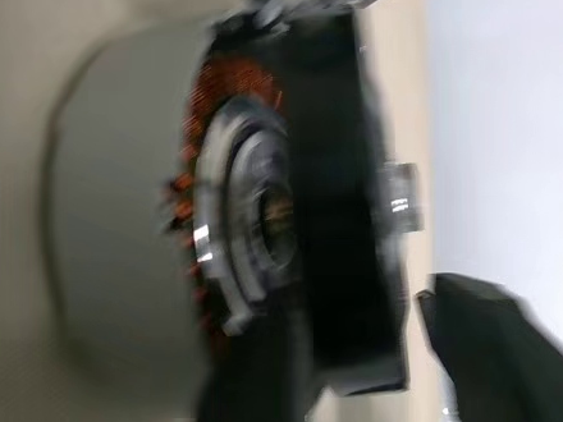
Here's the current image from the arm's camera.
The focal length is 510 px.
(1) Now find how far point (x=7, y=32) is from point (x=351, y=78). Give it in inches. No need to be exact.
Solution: About 2 in, straight-line.
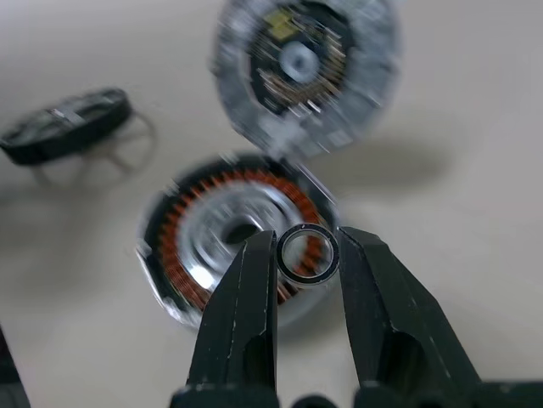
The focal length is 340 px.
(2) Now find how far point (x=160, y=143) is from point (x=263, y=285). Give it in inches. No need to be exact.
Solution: About 7 in, straight-line.
